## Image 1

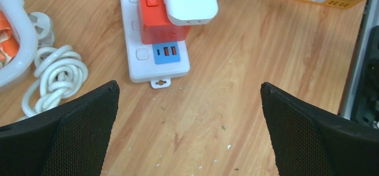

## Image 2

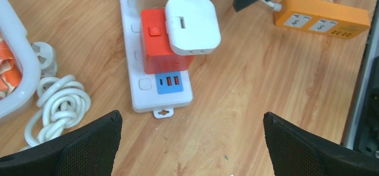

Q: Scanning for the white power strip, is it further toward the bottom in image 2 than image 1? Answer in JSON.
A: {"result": "yes"}
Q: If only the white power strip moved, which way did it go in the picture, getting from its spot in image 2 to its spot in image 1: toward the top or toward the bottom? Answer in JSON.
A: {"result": "toward the top"}
